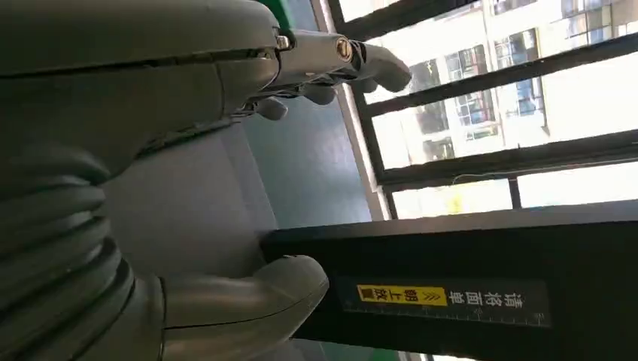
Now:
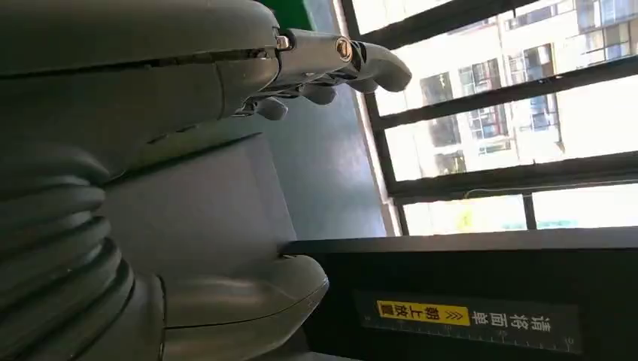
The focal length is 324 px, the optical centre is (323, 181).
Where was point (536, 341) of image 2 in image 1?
[509, 317]
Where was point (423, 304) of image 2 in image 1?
[401, 287]
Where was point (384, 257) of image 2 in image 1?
[363, 242]
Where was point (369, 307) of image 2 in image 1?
[349, 292]
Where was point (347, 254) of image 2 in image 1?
[328, 241]
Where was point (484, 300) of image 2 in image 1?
[460, 280]
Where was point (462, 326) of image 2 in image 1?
[439, 306]
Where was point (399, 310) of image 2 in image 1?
[378, 293]
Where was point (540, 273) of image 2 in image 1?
[511, 252]
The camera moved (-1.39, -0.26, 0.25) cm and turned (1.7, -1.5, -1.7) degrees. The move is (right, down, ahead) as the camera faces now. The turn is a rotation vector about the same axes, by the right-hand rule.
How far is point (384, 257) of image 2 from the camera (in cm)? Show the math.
In image 1: (363, 242)
Lens distortion: small
With the camera's turn undone = (363, 242) rotated by (-1.7, 1.5, 1.7) degrees = (370, 254)
Shift in x = 370 − 384 = -14 px
Pixels from centre = 370 − 323 = 47 px
Depth = (focal length × move right − pixels from centre × move ahead) / shift = (324 × (-1.39) − 47 × 0.25) / (-14) = (-450.36 − 11.75) / (-14) = -462.11 / (-14) = 33.0 cm
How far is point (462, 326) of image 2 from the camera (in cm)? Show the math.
In image 1: (439, 306)
Lens distortion: small
With the camera's turn undone = (439, 306) rotated by (-1.7, 1.5, 1.7) degrees = (446, 322)
Shift in x = 446 − 462 = -16 px
Pixels from centre = 446 − 323 = 123 px
Depth = (focal length × move right − pixels from centre × move ahead) / shift = (324 × (-1.39) − 123 × 0.25) / (-16) = (-450.36 − 30.75) / (-16) = -481.11 / (-16) = 30.1 cm
